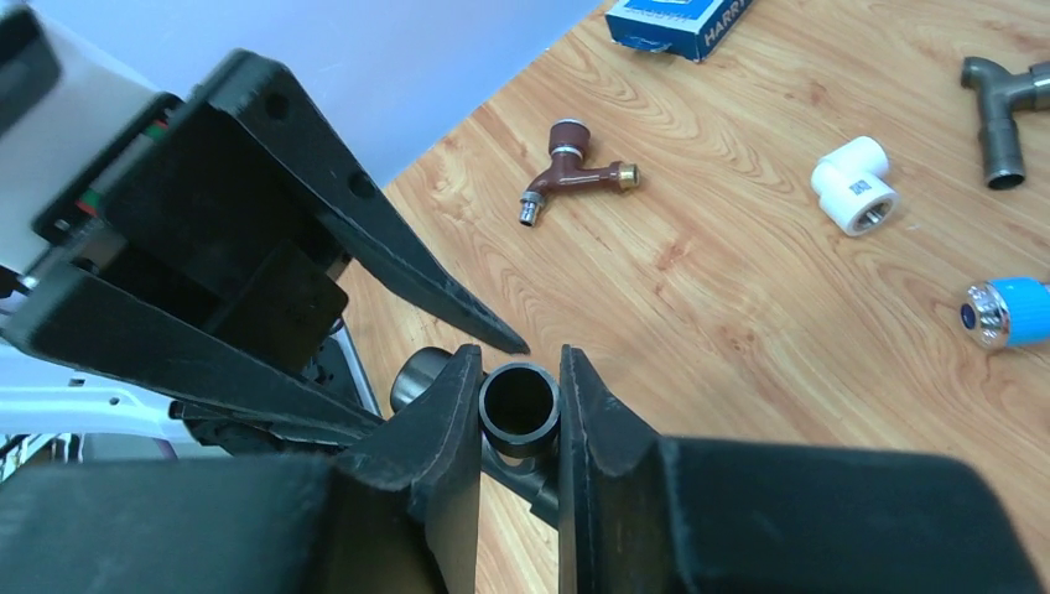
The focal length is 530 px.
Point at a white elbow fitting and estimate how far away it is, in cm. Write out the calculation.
Location: (858, 198)
Edge pixels: (836, 151), (878, 225)
Size in the image = sqrt((878 - 836)**2 + (225 - 151)**2) = 85 px
Physical size ~ 5.8 cm
Depth = focal length * physical size / size in the image = 530 * 5.8 / 85 = 36.2 cm
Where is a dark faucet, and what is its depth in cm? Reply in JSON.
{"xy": [1008, 92], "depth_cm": 34.7}
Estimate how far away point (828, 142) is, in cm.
40.9
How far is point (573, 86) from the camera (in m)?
0.568
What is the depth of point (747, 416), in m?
0.348
